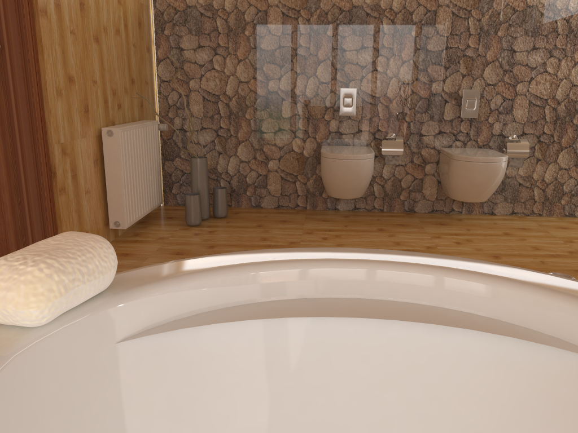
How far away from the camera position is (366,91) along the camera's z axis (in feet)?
12.0

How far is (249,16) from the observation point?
11.8 ft

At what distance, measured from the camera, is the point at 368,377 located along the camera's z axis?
0.75 meters

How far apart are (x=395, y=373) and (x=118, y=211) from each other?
2.54 metres

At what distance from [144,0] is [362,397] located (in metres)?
3.48

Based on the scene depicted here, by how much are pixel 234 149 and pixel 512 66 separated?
82.7 inches

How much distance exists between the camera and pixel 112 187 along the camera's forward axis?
9.66 feet

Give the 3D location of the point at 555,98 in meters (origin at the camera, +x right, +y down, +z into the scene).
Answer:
(1.90, -0.84, 3.57)

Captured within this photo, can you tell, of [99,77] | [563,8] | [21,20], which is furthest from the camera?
[563,8]

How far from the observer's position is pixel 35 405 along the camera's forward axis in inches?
20.1

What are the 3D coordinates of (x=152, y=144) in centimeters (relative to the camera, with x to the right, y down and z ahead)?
(-93, -49, 340)

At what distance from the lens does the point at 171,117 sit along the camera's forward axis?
151 inches

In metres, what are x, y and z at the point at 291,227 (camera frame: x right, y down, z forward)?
(0.02, 0.08, 3.45)

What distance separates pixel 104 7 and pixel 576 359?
3.03 m

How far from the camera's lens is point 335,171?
11.0ft

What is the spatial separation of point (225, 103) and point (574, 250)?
255cm

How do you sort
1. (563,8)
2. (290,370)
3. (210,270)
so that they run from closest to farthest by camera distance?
(210,270), (290,370), (563,8)

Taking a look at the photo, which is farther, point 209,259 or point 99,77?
point 99,77

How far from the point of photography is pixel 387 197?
385cm

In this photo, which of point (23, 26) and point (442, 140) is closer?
point (23, 26)

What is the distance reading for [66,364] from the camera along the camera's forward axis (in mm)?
549

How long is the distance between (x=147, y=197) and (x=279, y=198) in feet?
3.45

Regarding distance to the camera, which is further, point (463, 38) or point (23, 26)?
point (463, 38)
